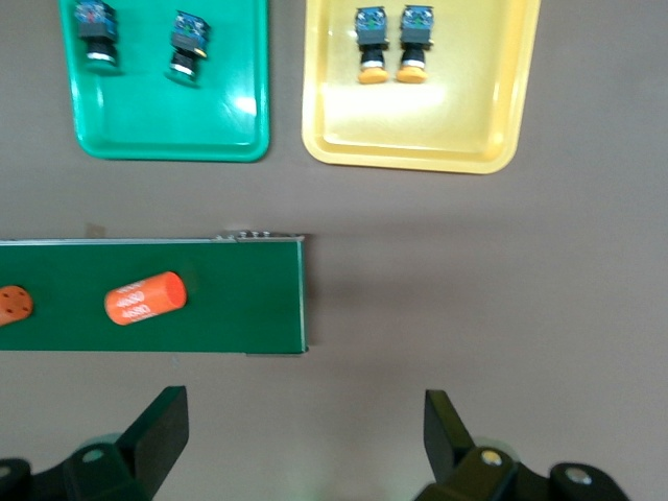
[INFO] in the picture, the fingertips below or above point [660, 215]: below
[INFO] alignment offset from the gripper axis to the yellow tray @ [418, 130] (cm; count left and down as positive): -12.0, -17.4
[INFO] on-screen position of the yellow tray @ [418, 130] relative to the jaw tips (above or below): above
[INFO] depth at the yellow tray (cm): 52.4
